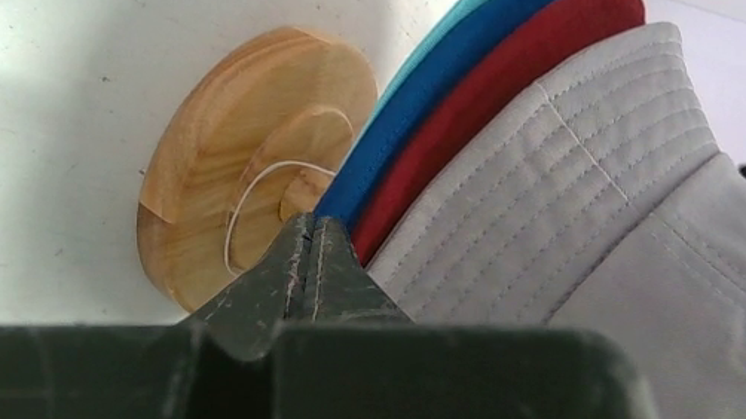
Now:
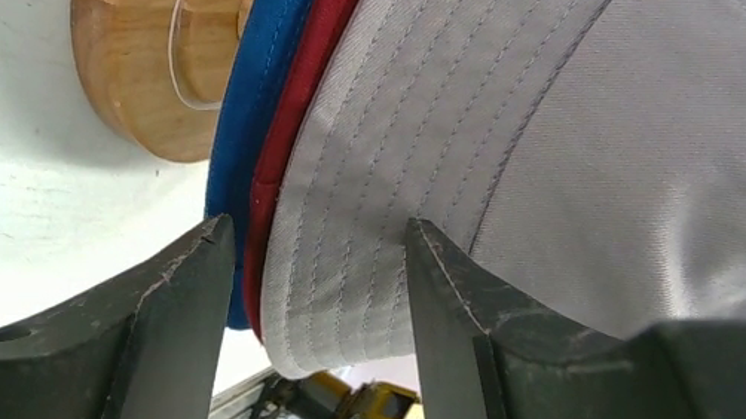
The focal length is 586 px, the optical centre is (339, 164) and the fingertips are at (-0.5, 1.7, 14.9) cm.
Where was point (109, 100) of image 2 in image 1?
[165, 287]
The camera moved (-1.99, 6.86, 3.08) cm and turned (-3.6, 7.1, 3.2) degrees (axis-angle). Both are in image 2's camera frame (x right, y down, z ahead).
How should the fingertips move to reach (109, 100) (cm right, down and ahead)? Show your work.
Same point in image 1: (165, 287)
Lens distortion: small
Without the rotation = (165, 287) rotated by (3.6, -7.1, -3.2) degrees = (92, 266)
Disparity in y = 266 - 100 = 166 px
Pixels from centre = 266 - 164 = 102 px
Depth = (focal length * move down - pixels from centre * move ahead) / disparity = (586 * 6.86 - 102 * 3.08) / 166 = (4019.96 - 314.16) / 166 = 3705.8 / 166 = 22.3 cm
Right of the camera = (x - centre x) * depth / focal length = (109 - 339) * 22.3 / 586 = -8.8 cm
Down from the camera = (y - centre y) * depth / focal length = (100 - 164) * 22.3 / 586 = -2.4 cm
From the fingertips = (right, down, depth) - fingertips = (-8.8, -2.4, 22.3) - (-0.5, 1.7, 14.9) = (-8.3, -4.1, 7.4) cm
If I closed now, would that point be between the fingertips? no
